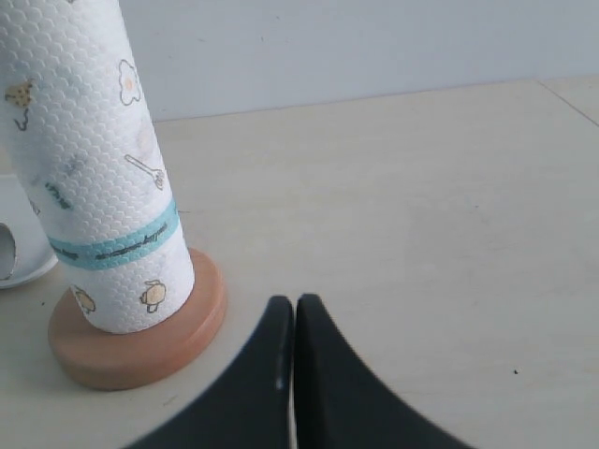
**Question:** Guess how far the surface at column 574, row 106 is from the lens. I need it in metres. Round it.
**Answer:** 0.59 metres

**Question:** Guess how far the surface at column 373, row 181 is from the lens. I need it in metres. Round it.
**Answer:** 0.49 metres

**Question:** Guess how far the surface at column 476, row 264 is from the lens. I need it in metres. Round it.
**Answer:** 0.37 metres

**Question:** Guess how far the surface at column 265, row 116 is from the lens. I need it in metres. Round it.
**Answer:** 0.66 metres

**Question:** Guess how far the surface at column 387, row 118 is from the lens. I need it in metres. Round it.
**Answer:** 0.61 metres

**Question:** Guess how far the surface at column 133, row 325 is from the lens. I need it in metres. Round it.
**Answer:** 0.32 metres

